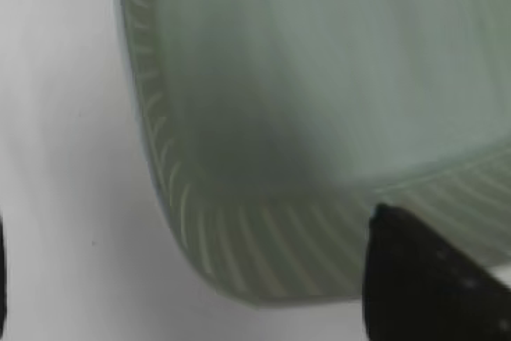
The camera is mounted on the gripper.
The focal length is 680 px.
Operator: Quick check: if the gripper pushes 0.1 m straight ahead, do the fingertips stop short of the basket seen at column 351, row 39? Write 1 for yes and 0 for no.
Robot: 1
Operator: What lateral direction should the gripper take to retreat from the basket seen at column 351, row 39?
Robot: Left.
